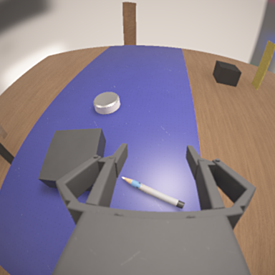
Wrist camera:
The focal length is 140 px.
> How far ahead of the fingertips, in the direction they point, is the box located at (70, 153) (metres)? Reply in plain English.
The approach-axis offset between the TCP and the box located at (70, 153) is 0.101 metres.
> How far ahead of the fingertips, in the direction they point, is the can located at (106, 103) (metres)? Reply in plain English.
The approach-axis offset between the TCP and the can located at (106, 103) is 0.273 metres.
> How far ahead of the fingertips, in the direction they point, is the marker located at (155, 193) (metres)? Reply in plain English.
The approach-axis offset between the TCP and the marker located at (155, 193) is 0.076 metres.
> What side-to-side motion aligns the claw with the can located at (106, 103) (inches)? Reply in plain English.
The sideways correction needed to align the end effector with the can located at (106, 103) is 6.1 inches to the left.
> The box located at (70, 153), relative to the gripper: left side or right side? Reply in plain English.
The box located at (70, 153) is positioned to the gripper's left.
